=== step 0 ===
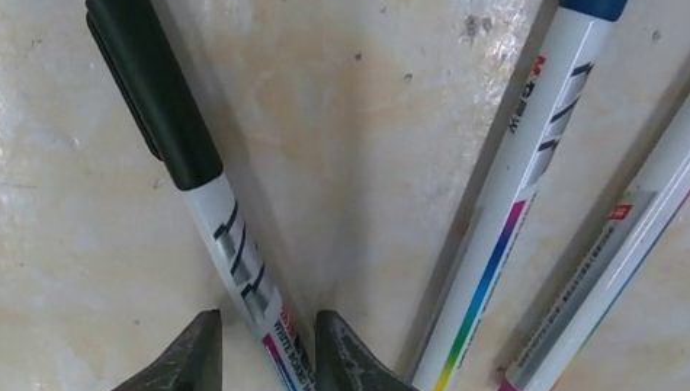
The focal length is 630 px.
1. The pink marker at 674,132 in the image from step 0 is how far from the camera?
approximately 127 mm
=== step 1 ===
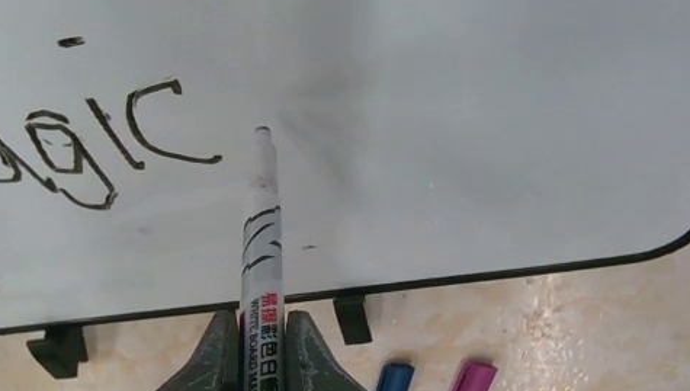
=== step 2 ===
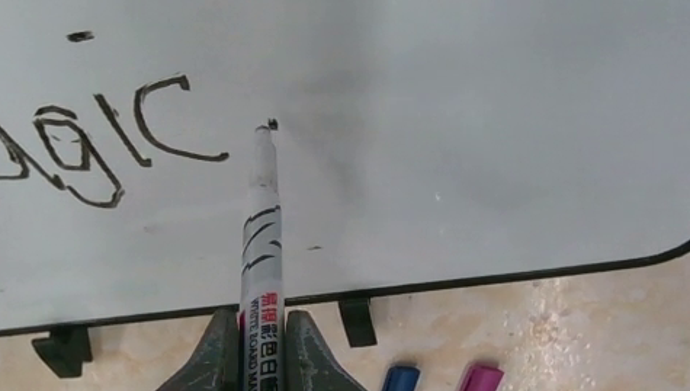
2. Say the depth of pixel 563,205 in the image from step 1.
approximately 238 mm
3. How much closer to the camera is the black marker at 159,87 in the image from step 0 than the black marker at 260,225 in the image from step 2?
32 mm
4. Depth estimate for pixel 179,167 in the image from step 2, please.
approximately 218 mm
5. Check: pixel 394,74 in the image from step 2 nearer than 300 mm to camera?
yep
